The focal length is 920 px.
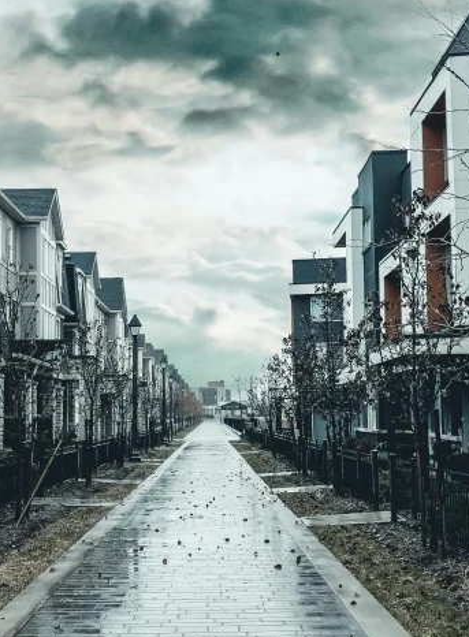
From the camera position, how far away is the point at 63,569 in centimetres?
1147

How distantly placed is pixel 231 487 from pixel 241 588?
1472 cm

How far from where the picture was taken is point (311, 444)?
29.6m

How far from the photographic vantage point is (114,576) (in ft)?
36.5

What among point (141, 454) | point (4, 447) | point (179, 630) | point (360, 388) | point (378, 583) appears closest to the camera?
point (179, 630)

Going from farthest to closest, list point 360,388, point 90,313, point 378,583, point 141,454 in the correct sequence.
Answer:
point 90,313, point 141,454, point 360,388, point 378,583

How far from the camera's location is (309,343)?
110 feet

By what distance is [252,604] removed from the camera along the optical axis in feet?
31.5

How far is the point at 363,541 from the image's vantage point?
46.5 feet

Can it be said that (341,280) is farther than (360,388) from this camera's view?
Yes

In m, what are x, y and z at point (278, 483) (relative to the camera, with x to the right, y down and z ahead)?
(1.25, 4.73, 26.49)

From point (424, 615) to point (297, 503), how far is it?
37.2ft

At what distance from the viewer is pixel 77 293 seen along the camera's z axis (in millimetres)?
54220

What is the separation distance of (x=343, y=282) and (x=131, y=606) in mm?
53827

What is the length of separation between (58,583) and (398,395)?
13.2m

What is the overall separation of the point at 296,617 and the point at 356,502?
1136cm

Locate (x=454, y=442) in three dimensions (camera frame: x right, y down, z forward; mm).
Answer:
(7209, 4063, 30519)

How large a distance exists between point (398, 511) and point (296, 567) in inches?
230

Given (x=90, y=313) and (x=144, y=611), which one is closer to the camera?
(x=144, y=611)

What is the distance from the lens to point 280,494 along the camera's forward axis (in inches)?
896

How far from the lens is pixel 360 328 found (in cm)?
2206

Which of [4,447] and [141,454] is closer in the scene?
[4,447]

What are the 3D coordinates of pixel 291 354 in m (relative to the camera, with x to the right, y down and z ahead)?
(2.16, 1.37, 34.95)
